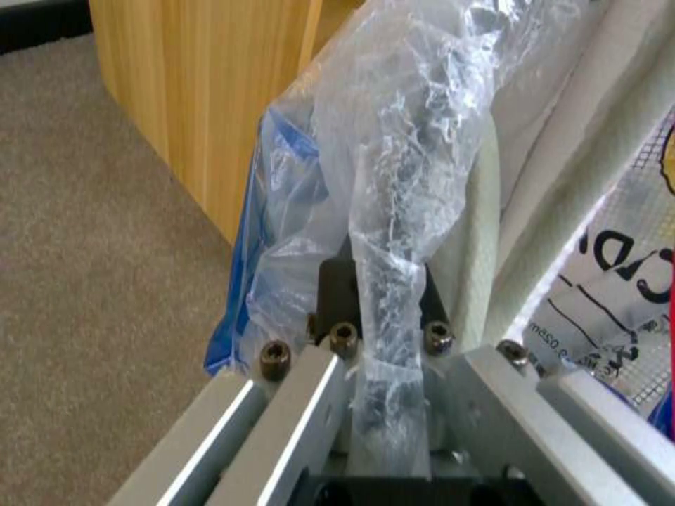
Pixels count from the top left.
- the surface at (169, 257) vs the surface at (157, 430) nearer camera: surface at (157, 430)
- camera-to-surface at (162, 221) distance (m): 0.502
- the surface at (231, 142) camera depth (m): 0.446
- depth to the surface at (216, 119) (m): 0.449
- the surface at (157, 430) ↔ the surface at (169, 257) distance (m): 0.181
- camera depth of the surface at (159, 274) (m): 0.459
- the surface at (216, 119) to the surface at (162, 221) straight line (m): 0.147
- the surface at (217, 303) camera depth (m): 0.466
